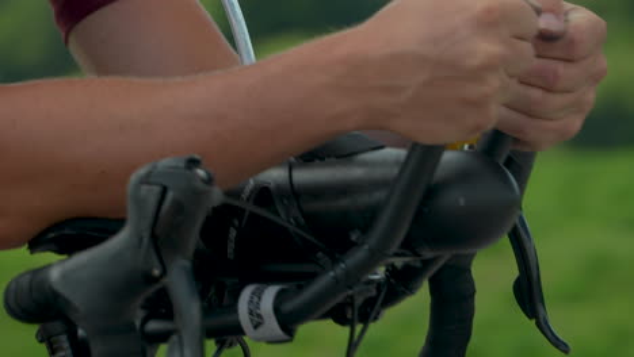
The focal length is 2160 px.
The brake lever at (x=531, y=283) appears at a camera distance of 1.44 meters.
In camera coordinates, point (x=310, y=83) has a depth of 1.28 meters.
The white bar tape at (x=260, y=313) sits 1.33 meters from the camera.
